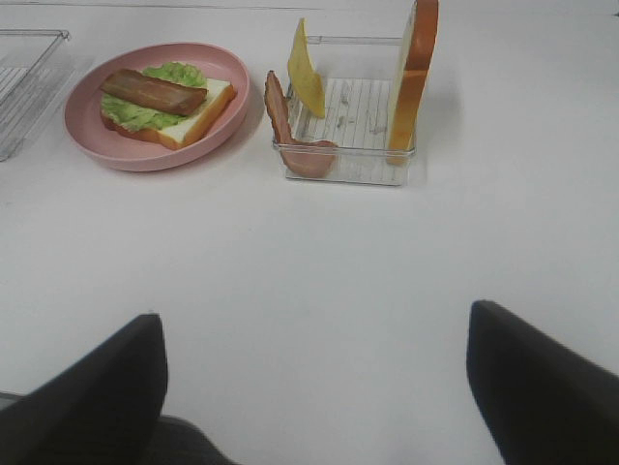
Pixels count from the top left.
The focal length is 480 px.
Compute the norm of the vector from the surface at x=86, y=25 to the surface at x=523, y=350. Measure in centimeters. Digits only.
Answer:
76.8
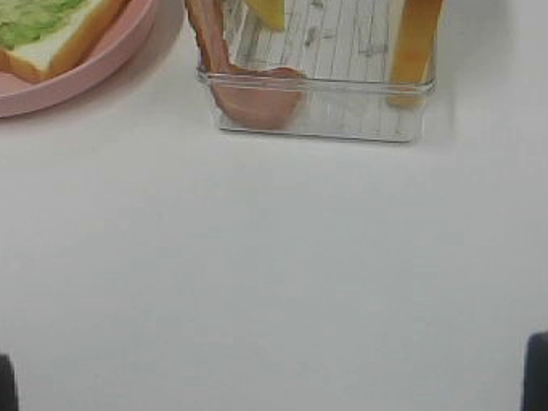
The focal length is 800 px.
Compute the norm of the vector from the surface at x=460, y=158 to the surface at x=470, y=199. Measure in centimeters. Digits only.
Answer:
3.1
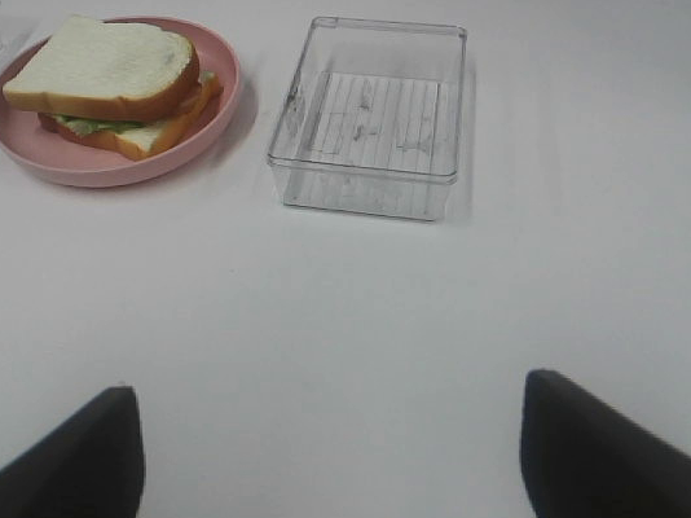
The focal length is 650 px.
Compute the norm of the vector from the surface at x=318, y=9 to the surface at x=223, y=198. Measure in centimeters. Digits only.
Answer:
27.4
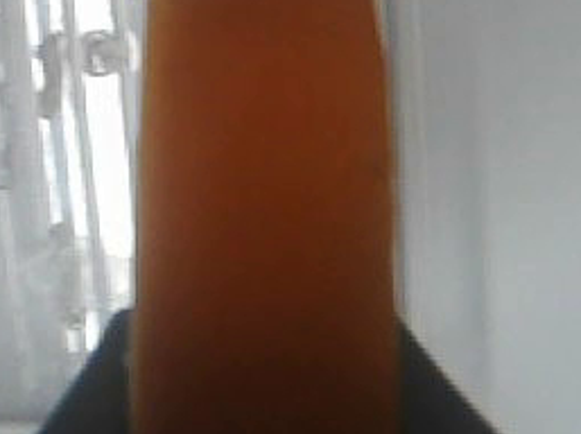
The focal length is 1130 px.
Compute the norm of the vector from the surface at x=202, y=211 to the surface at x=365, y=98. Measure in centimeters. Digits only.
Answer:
1.5
